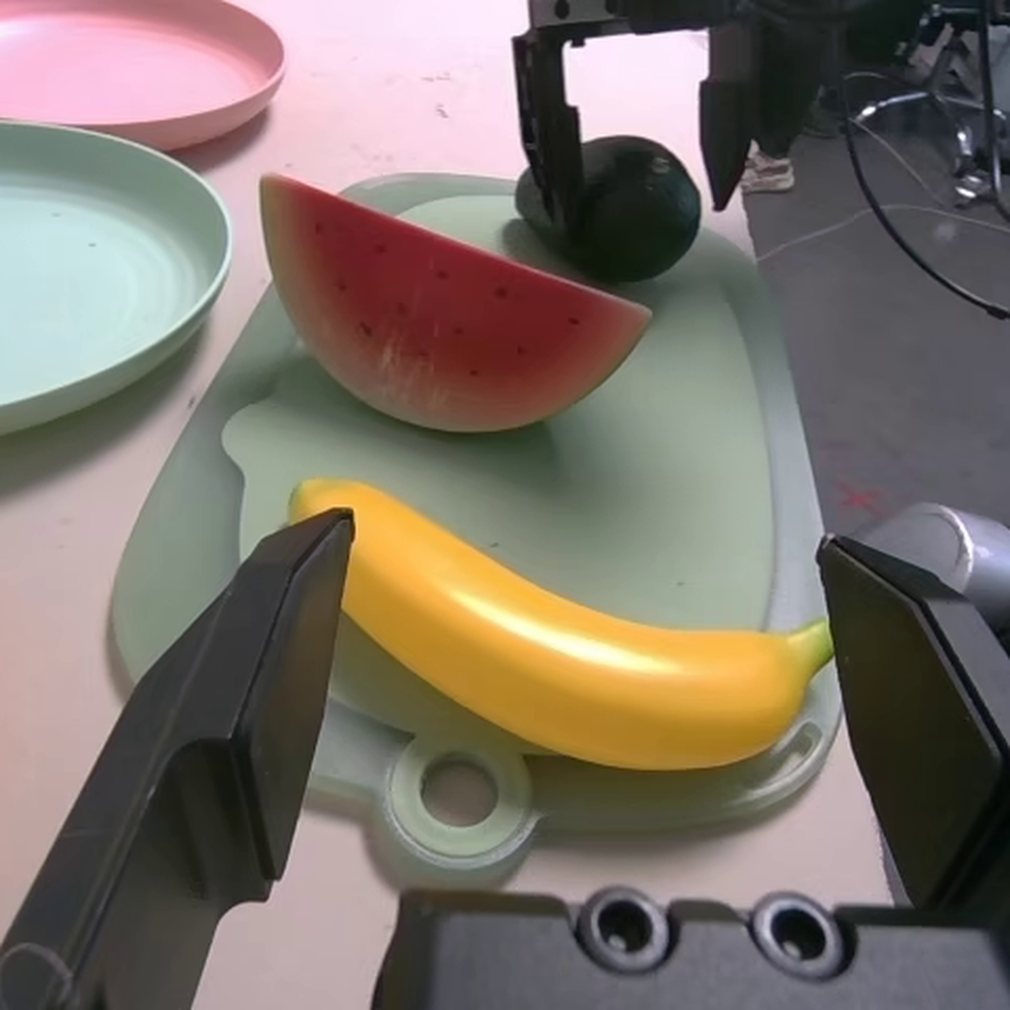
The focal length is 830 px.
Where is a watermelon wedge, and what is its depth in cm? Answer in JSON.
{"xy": [455, 337], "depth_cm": 27.2}
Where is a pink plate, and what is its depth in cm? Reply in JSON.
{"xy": [169, 74], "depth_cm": 46.3}
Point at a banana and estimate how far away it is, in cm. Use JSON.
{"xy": [604, 689], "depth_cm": 19.5}
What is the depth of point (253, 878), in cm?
9.0
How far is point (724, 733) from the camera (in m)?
0.195
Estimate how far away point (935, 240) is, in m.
2.288
